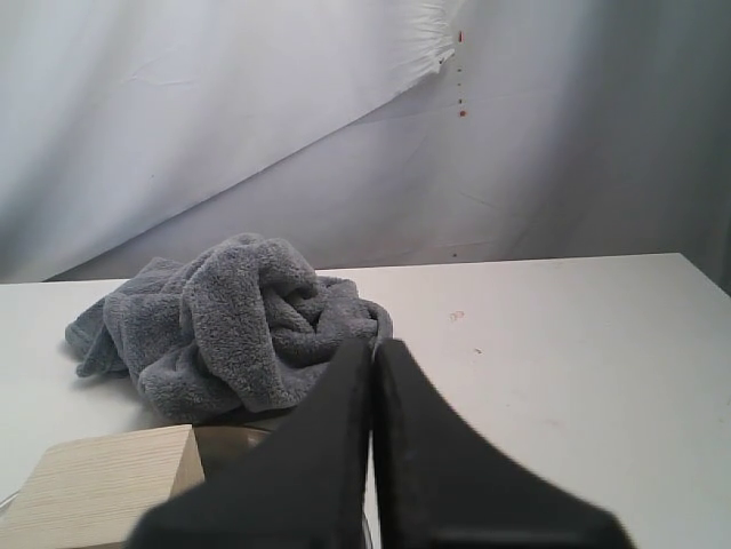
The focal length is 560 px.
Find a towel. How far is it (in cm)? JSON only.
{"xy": [240, 326], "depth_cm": 41.9}
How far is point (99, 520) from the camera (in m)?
0.269
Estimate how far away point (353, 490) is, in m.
0.063
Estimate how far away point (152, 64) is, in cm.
84.7
